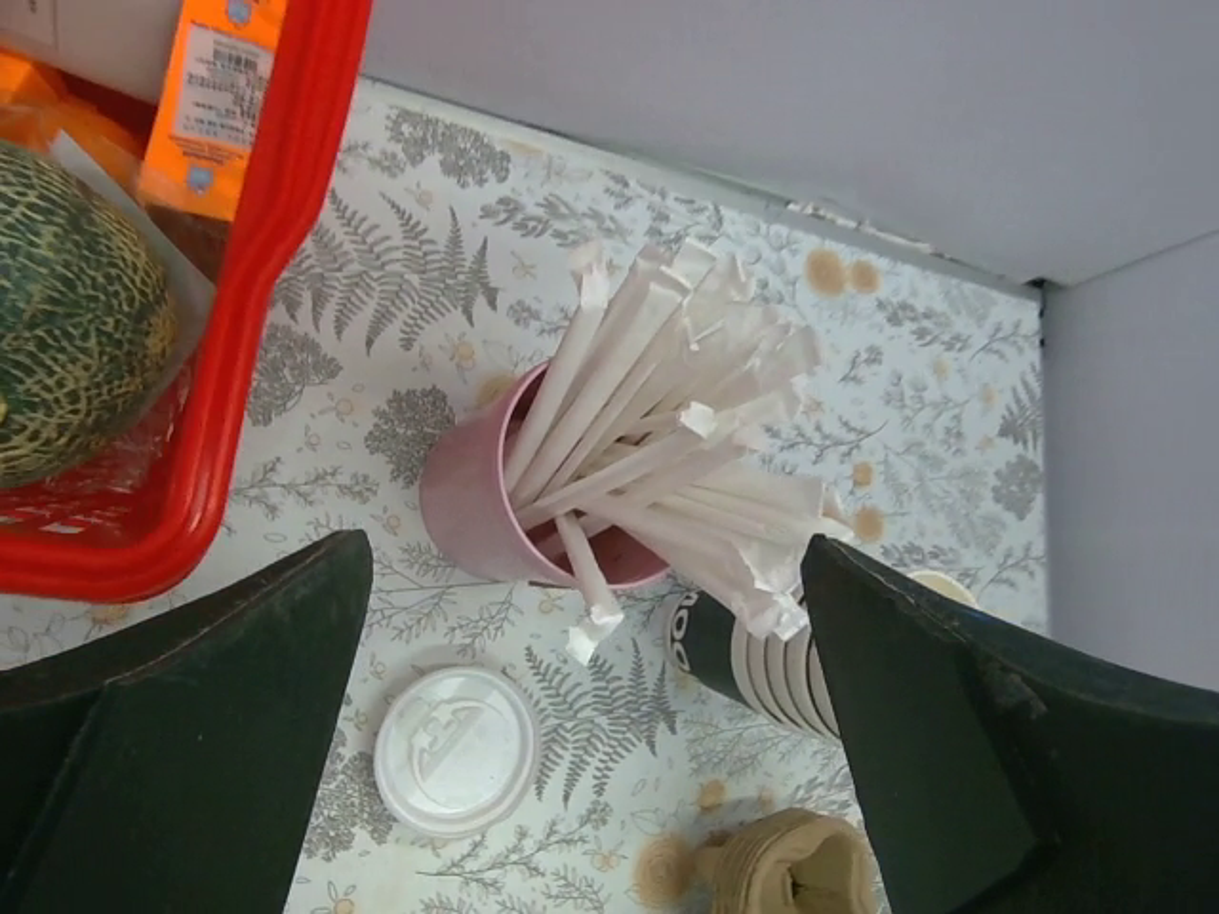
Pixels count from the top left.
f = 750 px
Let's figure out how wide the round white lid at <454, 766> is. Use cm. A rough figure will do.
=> A grasp on the round white lid at <454, 766> requires a jaw opening of about 9 cm.
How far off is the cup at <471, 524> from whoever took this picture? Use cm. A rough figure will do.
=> From where the picture was taken, the cup at <471, 524> is about 36 cm away.
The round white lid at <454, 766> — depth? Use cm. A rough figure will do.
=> The distance between the lens and the round white lid at <454, 766> is 42 cm.
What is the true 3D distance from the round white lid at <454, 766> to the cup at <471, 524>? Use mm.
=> The direct distance between the round white lid at <454, 766> and the cup at <471, 524> works out to 157 mm.
